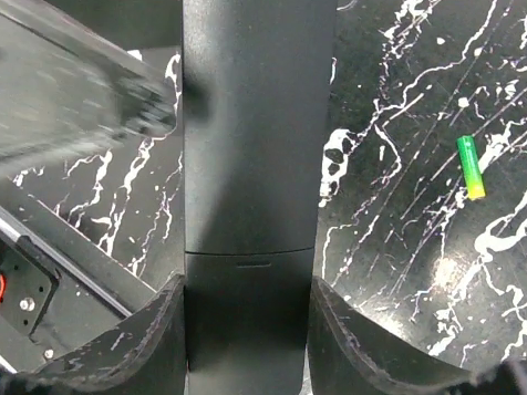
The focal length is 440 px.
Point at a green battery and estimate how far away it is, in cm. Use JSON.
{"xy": [466, 144], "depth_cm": 29.7}
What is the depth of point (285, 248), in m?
0.123
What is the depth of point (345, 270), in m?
0.334
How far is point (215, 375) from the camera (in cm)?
13.4
